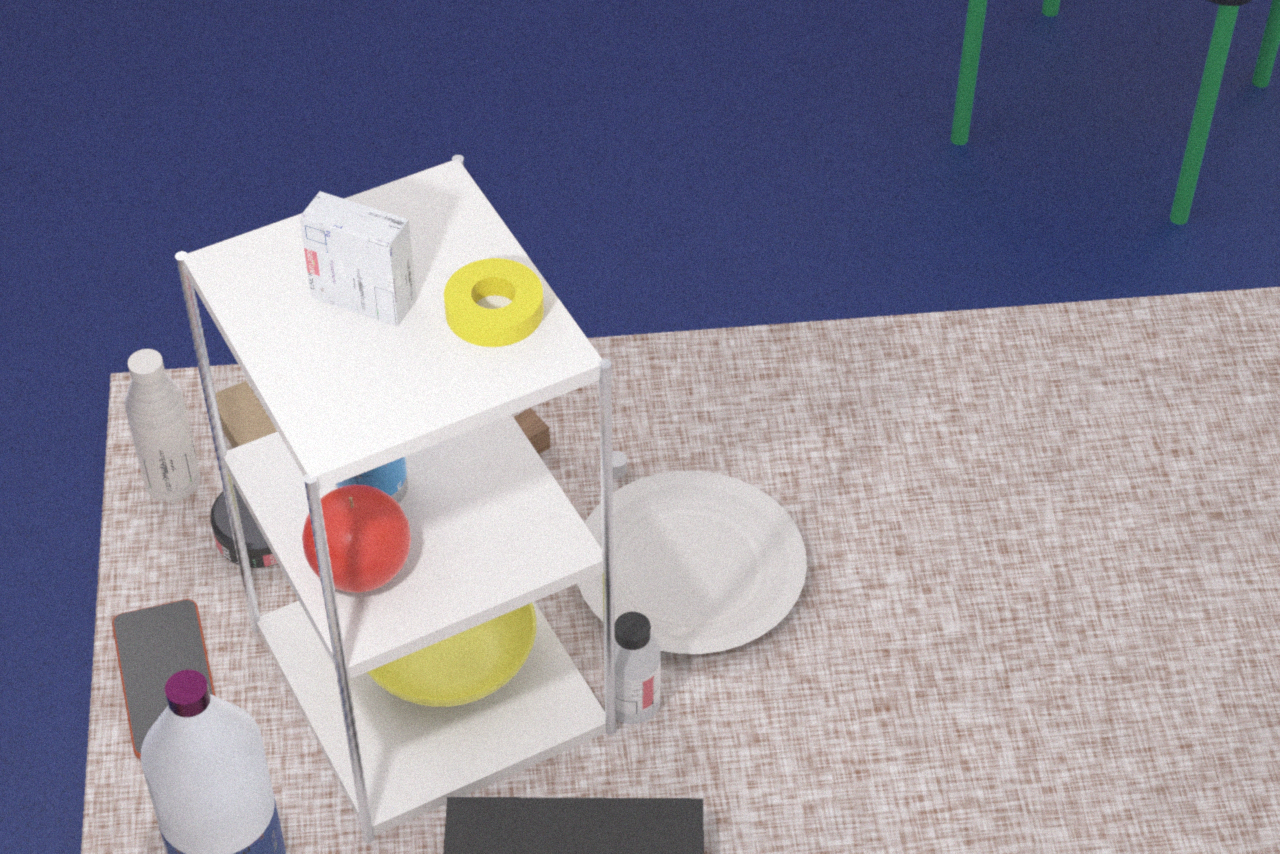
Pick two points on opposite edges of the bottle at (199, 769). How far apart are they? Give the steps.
Actual size ~ 8.6 cm
Edge pixels: (146, 781), (265, 755)
Apparent size = sqrt((265 - 146)**2 + (781 - 755)**2) = 122 px
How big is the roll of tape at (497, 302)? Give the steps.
Actual size ~ 7.0 cm
Edge pixels: (444, 302), (543, 302)
Apparent size = 543 - 444 = 99 px
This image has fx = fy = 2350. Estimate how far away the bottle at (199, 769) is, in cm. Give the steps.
Distance from the camera = focal length * actual size / apparent size = 2350 * 8.6 / 122 = 165.7 cm
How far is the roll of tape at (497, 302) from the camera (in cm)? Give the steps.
Distance from the camera = focal length * actual size / apparent size = 2350 * 7.0 / 99 = 166.2 cm
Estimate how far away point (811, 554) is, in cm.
212.9
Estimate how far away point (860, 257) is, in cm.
366.9
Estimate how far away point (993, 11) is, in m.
4.070
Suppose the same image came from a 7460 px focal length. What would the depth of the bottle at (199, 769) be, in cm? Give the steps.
Distance from the camera = focal length * actual size / apparent size = 7460 * 8.6 / 122 = 525.9 cm
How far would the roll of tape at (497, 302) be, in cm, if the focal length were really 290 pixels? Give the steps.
Distance from the camera = focal length * actual size / apparent size = 290 * 7.0 / 99 = 20.5 cm
